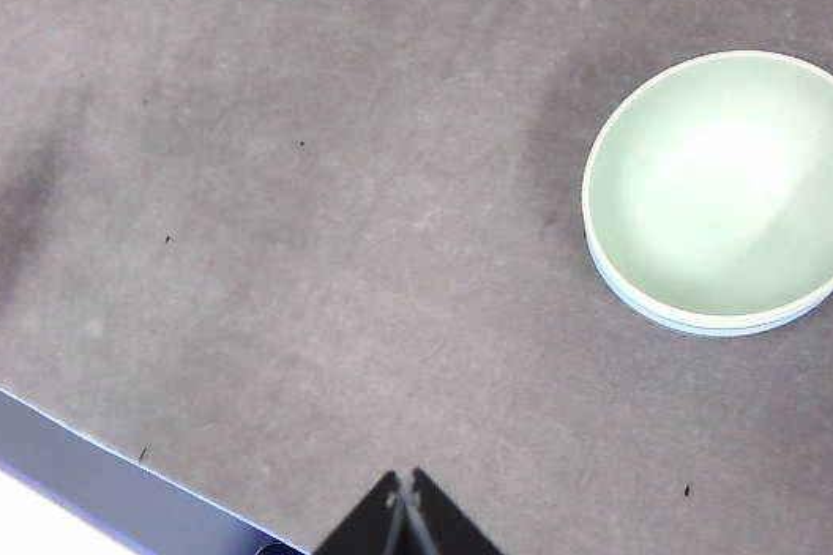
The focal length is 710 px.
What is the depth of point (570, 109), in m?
0.467
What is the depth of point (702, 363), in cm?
40.9
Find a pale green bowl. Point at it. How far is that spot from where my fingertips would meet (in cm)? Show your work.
Where the fingertips would meet: at (404, 489), depth ~ 13.4 cm
Pale green bowl: at (734, 185), depth ~ 40.2 cm
Ahead = object depth - fingertip depth = 40.2 - 13.4 = 26.8 cm
Right of the fingertips ~ 18.5 cm
Down from the fingertips ~ -12.0 cm
Total distance = sqrt(ahead**2 + right**2 + down**2) = sqrt(26.8**2 + 18.5**2 + (-12.0)**2) = 34.7 cm
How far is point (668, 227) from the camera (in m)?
0.421
